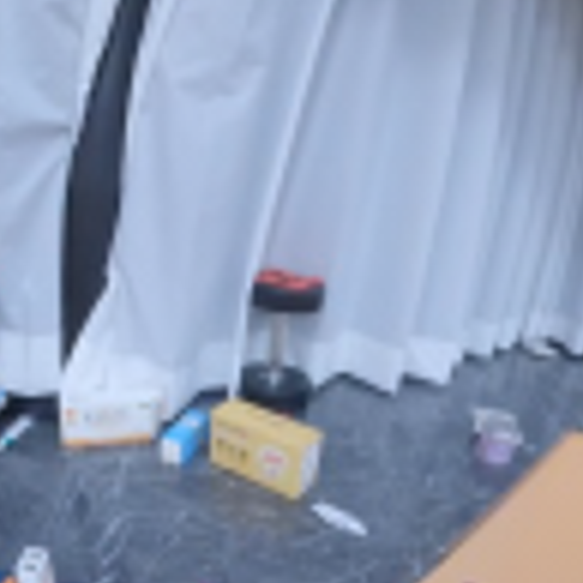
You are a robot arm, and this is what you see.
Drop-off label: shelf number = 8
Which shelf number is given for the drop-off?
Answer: Shelf number 8.
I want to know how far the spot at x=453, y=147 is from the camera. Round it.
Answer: roughly 1.10 m
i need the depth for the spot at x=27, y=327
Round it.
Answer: roughly 0.84 m
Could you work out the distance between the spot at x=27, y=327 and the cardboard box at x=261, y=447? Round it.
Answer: roughly 0.46 m
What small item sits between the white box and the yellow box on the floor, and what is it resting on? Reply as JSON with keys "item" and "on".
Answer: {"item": "blue and white box", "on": "dark grey floor"}
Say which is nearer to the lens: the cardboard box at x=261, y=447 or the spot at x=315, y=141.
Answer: the cardboard box at x=261, y=447
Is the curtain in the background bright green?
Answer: No, it's a pale whitish colour.
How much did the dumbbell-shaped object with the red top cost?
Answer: The photo doesn't show a price for it, so I can't tell.
